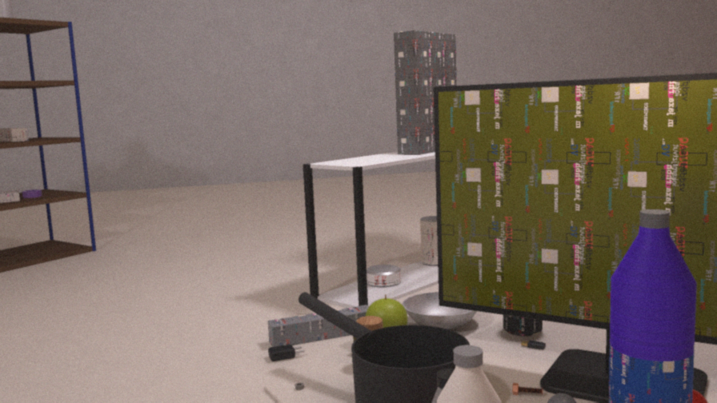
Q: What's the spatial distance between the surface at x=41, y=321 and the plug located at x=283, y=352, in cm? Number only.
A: 62.5
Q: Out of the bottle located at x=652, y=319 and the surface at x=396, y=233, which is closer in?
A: bottle located at x=652, y=319
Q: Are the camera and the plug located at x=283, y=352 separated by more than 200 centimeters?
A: no
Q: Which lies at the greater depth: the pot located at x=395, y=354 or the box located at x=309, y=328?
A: box
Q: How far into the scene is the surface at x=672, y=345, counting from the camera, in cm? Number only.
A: 71.0
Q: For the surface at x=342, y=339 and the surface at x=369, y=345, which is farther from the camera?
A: surface at x=342, y=339
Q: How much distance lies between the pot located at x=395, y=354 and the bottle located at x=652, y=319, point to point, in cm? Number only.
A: 43.1
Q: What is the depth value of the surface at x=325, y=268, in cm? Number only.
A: 178.0
